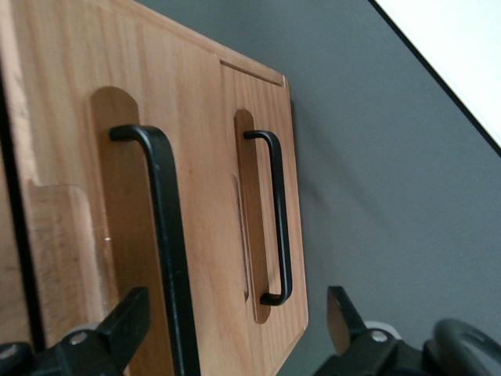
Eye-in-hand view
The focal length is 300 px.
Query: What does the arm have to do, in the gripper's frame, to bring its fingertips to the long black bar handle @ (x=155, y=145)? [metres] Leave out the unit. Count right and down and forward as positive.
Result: -0.038, -0.075, 0.000
